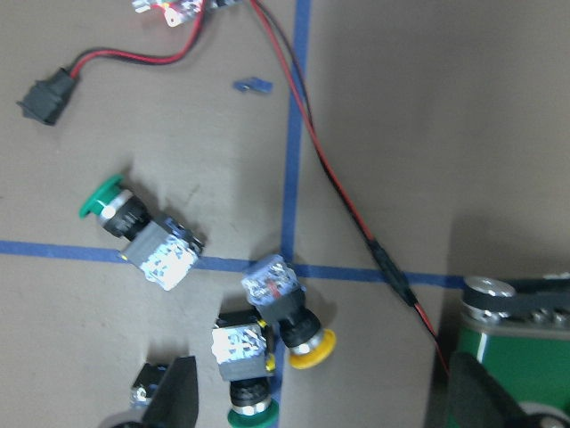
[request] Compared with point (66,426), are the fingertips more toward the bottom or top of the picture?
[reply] top
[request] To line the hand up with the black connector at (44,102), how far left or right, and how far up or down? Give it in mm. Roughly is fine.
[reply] 169 millimetres left, 117 millimetres up
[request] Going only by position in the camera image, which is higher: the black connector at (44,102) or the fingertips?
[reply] the black connector at (44,102)
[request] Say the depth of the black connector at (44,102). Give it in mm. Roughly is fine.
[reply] 265 millimetres
